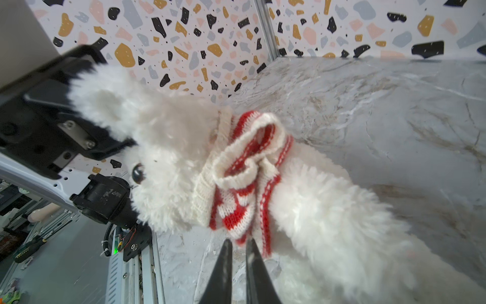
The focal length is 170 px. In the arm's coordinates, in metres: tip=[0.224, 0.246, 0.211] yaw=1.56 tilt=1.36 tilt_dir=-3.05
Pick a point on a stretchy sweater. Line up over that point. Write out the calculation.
Stretchy sweater: at (244, 168)
Where the gripper would land: below the picture
Error right in the picture ≈ 0.013 m
Error up in the picture ≈ 0.037 m
Picture right, in the arm's axes = (cos(yaw), sin(yaw)) = (cos(1.56), sin(1.56)) = (0.011, 1.000)
Picture up, in the arm's axes = (-sin(yaw), cos(yaw)) = (-1.000, 0.011)
Move = error right · picture right + error up · picture up = 0.013 · (0.011, 1.000) + 0.037 · (-1.000, 0.011) = (-0.037, 0.013) m
New position = tip + move = (0.224, 0.246) + (-0.037, 0.013) = (0.187, 0.259) m
Distance to move = √((-0.037)² + 0.013²) = 0.039 m
Lined up before moving (within 0.02 m)? 0.039 ≥ 0.02, so no
